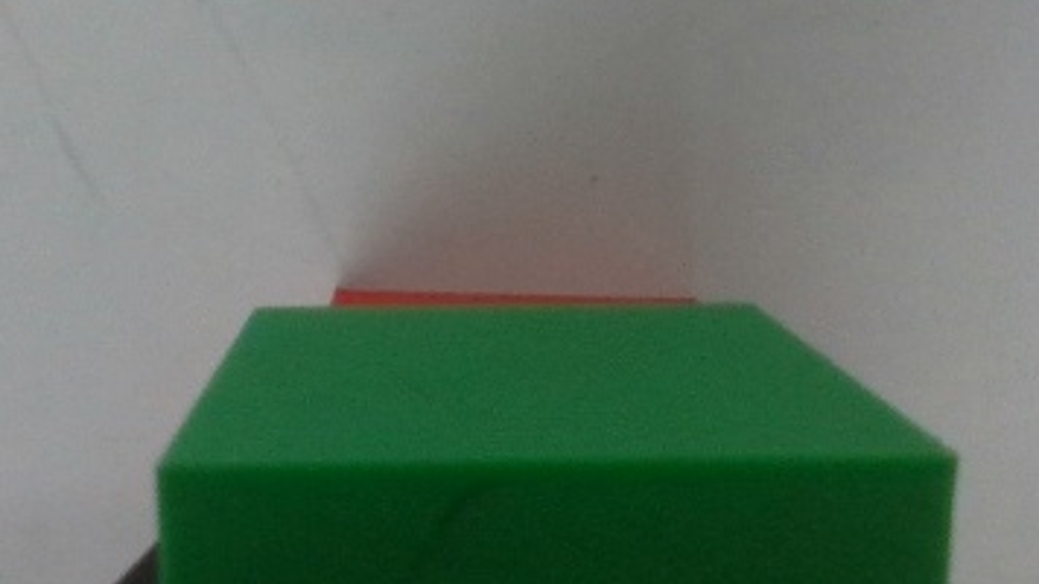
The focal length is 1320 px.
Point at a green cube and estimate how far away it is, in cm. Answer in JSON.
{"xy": [555, 529], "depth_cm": 8.8}
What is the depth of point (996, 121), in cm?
17.5
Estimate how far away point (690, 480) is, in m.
0.088
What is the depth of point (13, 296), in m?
0.173
